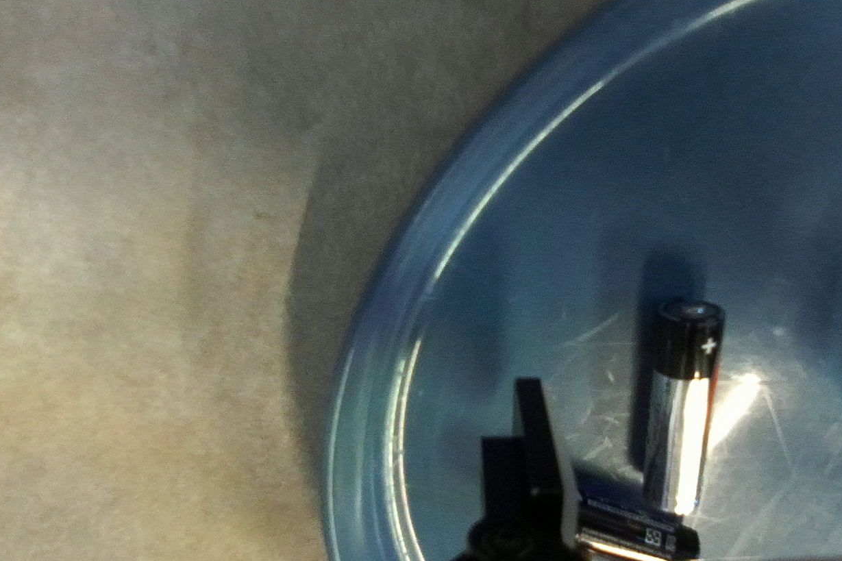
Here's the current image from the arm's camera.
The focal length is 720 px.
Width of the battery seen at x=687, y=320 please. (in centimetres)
1.4 centimetres
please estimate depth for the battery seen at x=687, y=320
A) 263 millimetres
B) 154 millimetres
B
